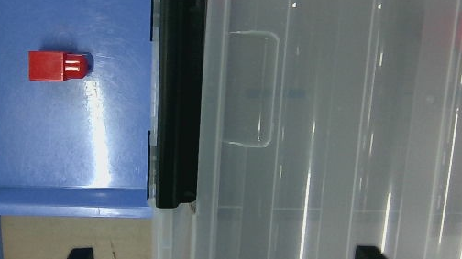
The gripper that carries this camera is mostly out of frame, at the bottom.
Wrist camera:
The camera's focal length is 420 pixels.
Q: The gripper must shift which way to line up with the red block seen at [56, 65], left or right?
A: left
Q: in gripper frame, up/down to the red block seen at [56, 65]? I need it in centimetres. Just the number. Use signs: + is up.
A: 6.2
